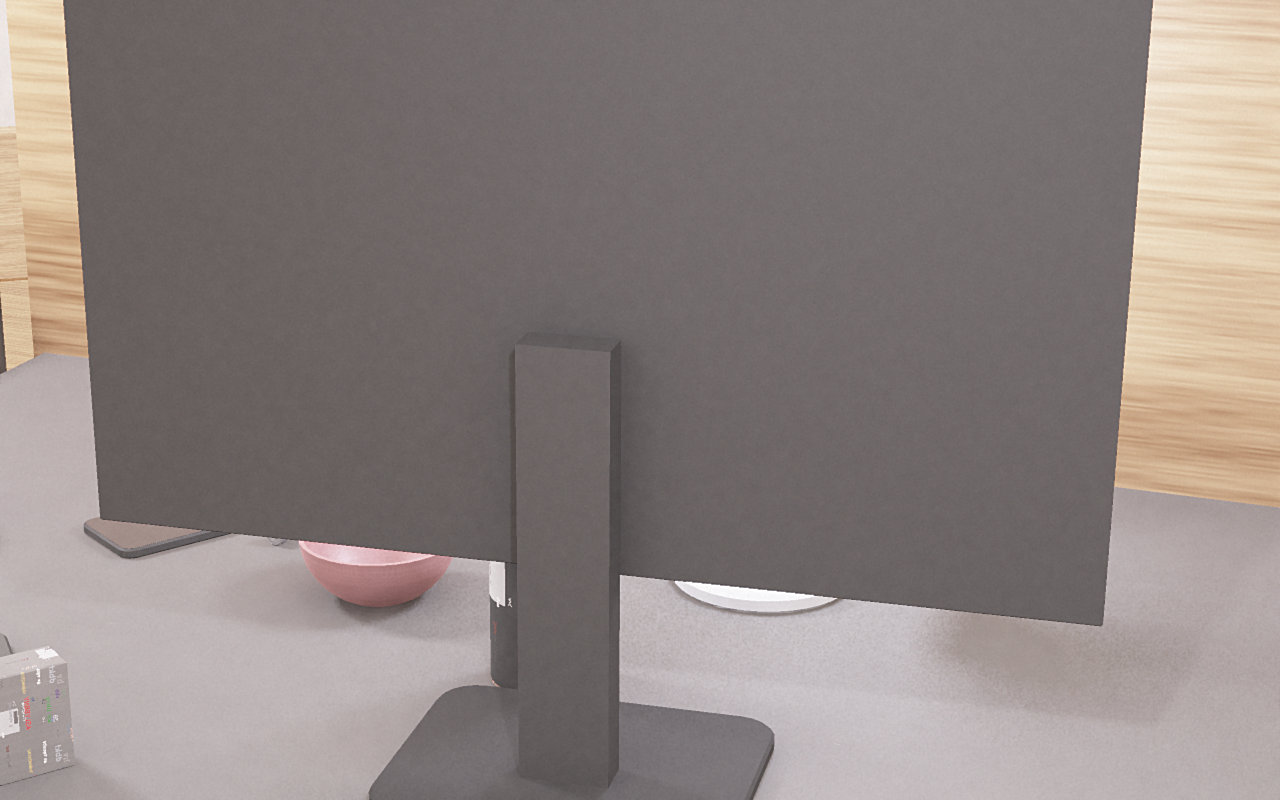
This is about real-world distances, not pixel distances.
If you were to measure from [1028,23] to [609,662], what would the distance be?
43.5 centimetres

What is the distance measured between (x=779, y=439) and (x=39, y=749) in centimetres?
48.7

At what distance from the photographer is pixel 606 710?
4.362 ft

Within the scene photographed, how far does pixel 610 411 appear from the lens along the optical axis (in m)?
1.271

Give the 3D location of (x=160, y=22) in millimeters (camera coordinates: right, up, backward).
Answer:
(-272, 214, -1293)

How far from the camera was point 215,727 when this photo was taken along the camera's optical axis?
1.438 meters

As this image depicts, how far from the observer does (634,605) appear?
162.3cm

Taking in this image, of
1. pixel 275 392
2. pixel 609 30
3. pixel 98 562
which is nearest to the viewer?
pixel 609 30

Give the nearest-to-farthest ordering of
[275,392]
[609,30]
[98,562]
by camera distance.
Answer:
[609,30], [275,392], [98,562]

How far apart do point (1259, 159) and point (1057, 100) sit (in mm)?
615

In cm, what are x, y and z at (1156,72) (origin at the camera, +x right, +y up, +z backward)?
(39.6, 25.1, -174.7)

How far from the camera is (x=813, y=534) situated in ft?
4.238

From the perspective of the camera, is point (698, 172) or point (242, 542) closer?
point (698, 172)

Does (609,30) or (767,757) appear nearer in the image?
(609,30)

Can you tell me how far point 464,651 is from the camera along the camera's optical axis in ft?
5.078

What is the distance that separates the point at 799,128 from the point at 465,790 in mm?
437

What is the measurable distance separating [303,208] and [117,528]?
515 mm

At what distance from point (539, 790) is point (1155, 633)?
488mm

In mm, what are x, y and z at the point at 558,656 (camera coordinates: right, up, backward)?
(-47, -149, -1326)

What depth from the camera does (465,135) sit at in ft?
4.163

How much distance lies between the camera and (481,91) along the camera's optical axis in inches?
49.55

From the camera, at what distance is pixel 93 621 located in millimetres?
1589
